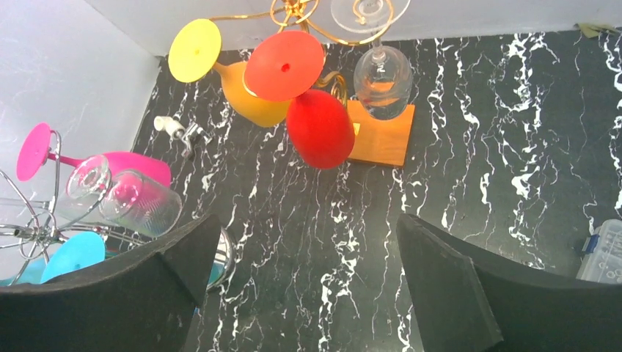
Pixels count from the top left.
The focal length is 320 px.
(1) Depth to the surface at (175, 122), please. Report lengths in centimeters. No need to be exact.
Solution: 75 centimeters.
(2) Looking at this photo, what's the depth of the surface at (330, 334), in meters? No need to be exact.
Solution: 0.53 meters.
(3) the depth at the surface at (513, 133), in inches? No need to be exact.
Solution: 21 inches.
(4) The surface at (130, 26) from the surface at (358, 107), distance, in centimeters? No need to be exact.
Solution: 63 centimeters.
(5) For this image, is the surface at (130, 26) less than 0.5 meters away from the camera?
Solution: No.
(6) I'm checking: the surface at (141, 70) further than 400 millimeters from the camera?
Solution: Yes.
